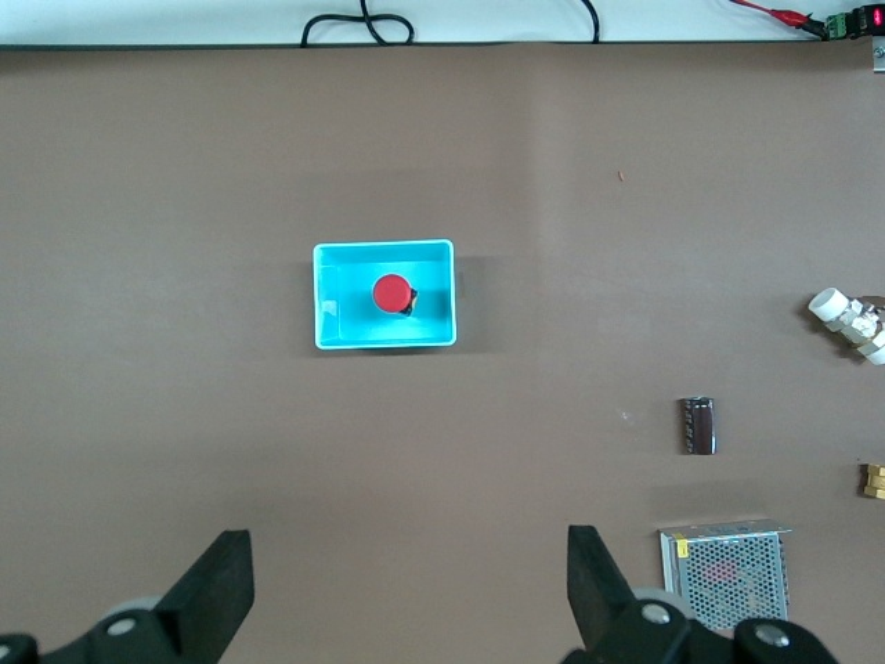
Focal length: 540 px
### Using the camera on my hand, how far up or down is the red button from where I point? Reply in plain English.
Shift 2.9 inches up to line up.

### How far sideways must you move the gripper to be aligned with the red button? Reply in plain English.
1.7 inches to the left.

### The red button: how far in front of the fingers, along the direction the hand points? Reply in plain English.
15.0 inches from the fingertips.

